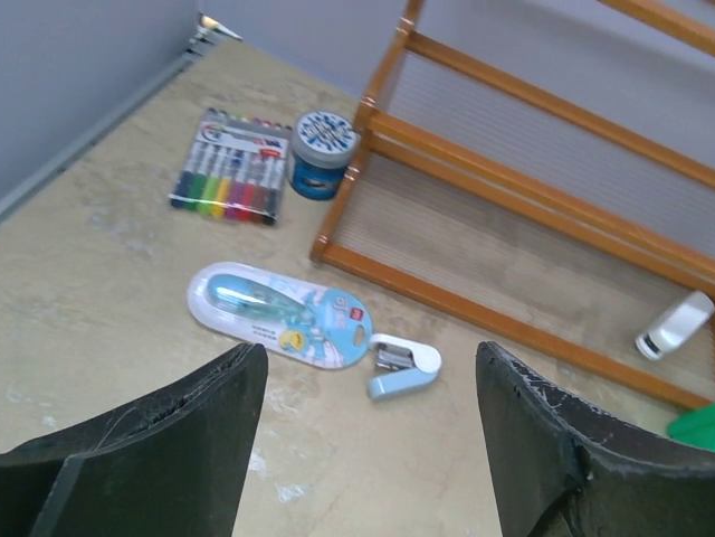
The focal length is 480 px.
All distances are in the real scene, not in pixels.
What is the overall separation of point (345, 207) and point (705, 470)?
495mm

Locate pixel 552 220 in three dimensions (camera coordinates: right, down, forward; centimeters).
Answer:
(23.7, -5.7, 56.5)

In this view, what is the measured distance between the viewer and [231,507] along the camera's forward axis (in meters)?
0.120

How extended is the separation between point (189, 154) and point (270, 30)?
0.231 meters

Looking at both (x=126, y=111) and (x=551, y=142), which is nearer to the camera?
(x=551, y=142)

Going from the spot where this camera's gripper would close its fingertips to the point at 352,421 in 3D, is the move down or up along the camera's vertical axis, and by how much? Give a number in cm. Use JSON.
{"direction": "down", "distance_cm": 10.3}

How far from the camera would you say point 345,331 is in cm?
44.7

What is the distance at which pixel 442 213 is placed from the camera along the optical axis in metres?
0.555

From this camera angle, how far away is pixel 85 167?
48.4 cm

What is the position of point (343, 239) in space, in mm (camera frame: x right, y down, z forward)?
(-13, -29, 504)

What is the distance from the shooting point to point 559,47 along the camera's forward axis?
0.478 m

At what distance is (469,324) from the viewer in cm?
48.4

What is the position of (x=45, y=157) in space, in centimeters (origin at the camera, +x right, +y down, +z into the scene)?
(-30.9, -11.0, 49.9)

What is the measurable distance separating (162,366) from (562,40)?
1.587 feet

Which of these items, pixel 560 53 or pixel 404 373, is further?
pixel 560 53

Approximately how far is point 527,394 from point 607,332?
488mm

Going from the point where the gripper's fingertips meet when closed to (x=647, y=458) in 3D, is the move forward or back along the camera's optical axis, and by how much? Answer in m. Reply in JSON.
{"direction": "back", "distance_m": 0.087}

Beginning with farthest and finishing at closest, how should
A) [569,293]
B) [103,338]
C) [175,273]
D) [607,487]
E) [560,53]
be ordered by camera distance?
[569,293]
[560,53]
[175,273]
[103,338]
[607,487]

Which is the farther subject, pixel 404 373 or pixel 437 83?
pixel 437 83

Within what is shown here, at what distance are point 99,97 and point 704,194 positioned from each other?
64.3cm

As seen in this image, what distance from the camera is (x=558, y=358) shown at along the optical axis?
18.52 inches

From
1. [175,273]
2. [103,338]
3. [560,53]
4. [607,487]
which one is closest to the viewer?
[607,487]

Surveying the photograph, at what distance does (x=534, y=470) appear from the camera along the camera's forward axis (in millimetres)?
87

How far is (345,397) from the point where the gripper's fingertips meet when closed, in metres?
0.283

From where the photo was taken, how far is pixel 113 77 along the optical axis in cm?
55.1

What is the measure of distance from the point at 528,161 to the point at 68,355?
430mm

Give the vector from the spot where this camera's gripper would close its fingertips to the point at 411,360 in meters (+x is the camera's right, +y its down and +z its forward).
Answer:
(0.045, 0.055, 0.276)
